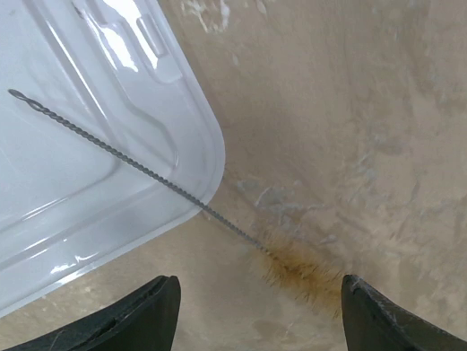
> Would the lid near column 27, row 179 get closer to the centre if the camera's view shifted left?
Yes.
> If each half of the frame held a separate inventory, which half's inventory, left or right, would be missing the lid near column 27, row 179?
Right.
